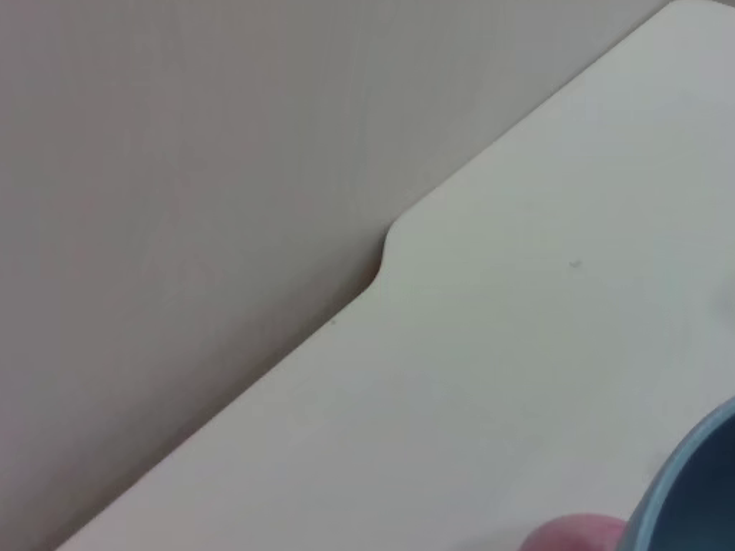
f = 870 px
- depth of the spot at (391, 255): 49 cm
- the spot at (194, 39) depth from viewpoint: 32 cm
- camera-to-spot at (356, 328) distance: 45 cm
